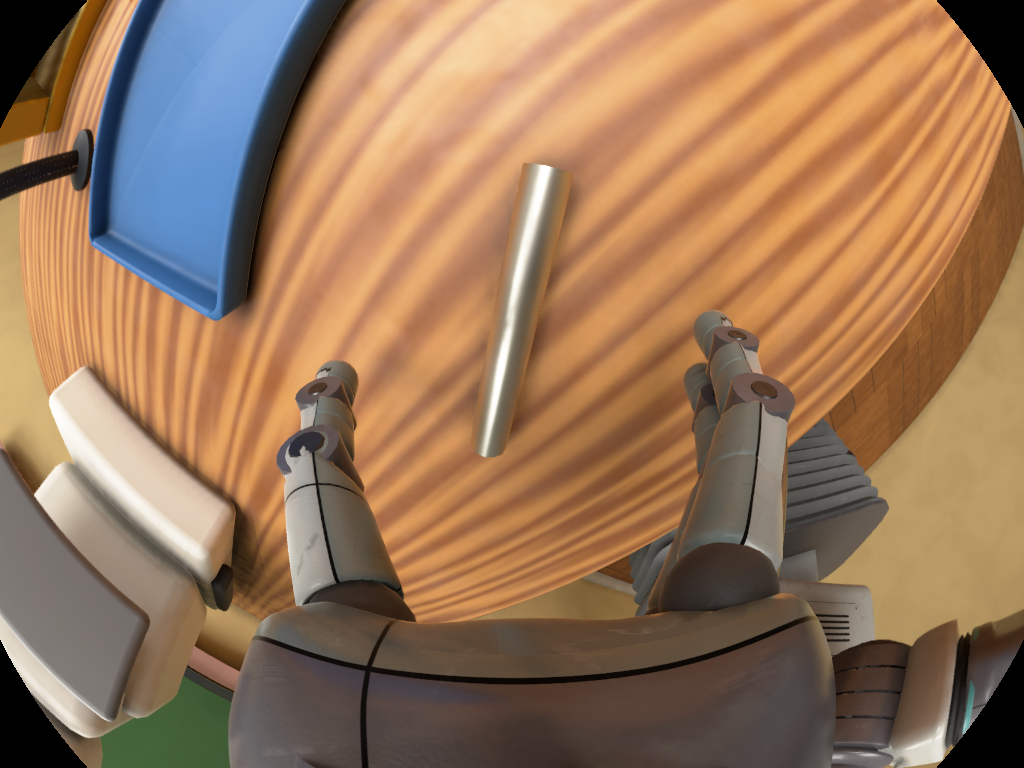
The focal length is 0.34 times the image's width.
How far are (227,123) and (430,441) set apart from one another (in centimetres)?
21.7

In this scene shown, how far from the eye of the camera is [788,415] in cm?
6.0

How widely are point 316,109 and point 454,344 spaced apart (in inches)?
5.36

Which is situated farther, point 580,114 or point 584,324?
point 584,324

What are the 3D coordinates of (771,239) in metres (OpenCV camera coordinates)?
(0.130, -0.072, 0.128)

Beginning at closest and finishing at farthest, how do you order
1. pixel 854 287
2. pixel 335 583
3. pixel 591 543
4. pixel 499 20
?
1. pixel 335 583
2. pixel 499 20
3. pixel 854 287
4. pixel 591 543

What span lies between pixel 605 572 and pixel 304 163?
2.141 m

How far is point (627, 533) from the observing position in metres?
0.252

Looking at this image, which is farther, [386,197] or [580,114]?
[386,197]

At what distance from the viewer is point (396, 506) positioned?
24.0cm

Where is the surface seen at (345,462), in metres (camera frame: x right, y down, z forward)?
(-0.044, 0.021, 0.083)

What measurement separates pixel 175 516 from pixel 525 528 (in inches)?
13.25

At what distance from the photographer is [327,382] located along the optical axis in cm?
11.1

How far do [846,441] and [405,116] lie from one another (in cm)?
219.2

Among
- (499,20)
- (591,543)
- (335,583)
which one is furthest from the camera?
(591,543)

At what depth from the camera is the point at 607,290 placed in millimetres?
149

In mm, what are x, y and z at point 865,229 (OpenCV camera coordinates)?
(211, -92, 112)

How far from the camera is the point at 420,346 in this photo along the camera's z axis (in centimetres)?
16.8

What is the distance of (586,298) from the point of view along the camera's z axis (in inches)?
5.98

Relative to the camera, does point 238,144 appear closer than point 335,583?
No

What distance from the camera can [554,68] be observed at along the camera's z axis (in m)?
0.097

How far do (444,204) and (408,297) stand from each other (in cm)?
4.7

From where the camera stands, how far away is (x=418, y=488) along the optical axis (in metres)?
0.226
